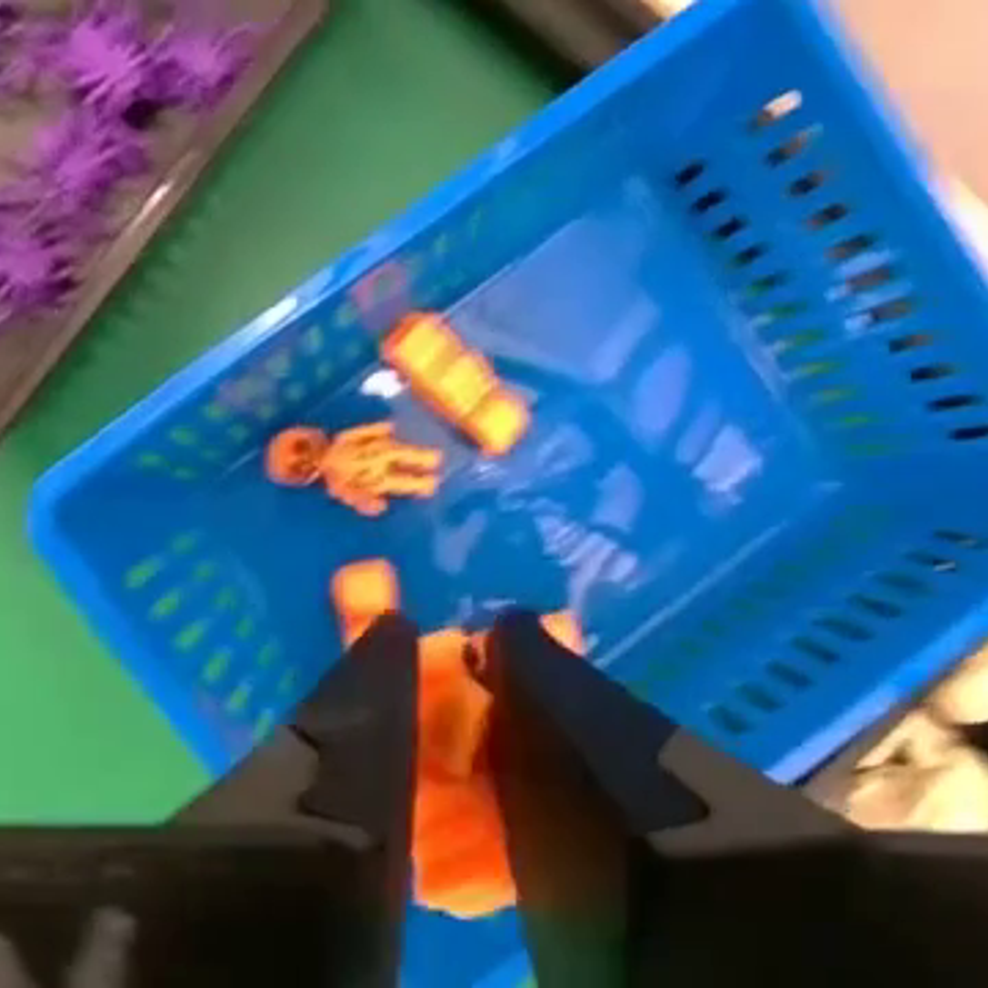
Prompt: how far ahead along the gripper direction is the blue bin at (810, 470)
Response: about 94 millimeters

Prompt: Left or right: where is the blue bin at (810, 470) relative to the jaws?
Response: right

